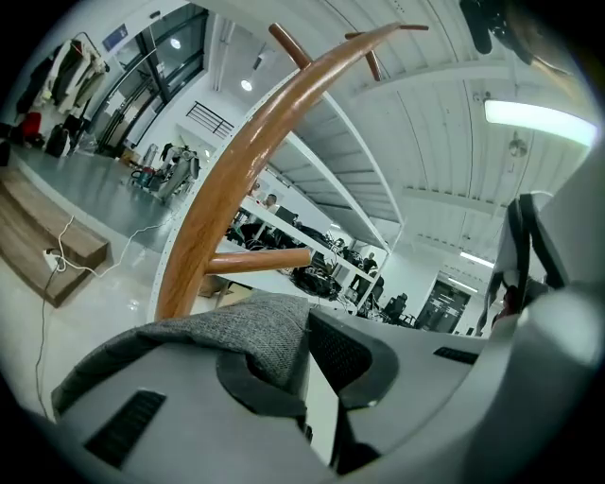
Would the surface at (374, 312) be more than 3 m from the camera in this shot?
No.
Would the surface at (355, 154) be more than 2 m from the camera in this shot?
No.
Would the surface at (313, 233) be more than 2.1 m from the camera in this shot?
No.
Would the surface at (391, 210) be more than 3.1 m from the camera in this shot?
No.
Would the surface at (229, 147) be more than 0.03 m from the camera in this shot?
Yes.
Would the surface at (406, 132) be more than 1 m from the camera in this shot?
Yes.
